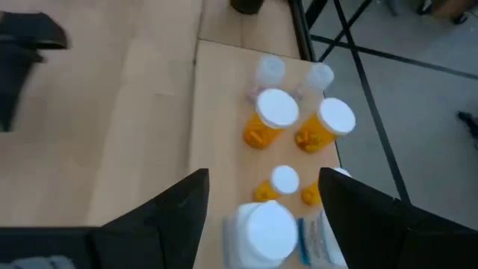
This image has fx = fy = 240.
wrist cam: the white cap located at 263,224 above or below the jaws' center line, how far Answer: Down: 6.2 centimetres
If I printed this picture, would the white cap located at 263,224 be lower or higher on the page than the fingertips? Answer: Lower
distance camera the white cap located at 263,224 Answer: About 16.8 centimetres
